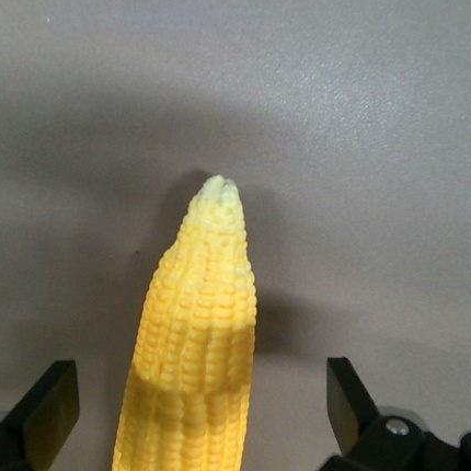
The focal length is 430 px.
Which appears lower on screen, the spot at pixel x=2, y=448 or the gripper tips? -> The spot at pixel x=2, y=448.
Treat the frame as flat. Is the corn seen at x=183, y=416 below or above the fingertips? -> Below.
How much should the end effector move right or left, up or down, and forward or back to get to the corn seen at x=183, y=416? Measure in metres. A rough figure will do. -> Left 0.00m, down 0.00m, back 0.03m.
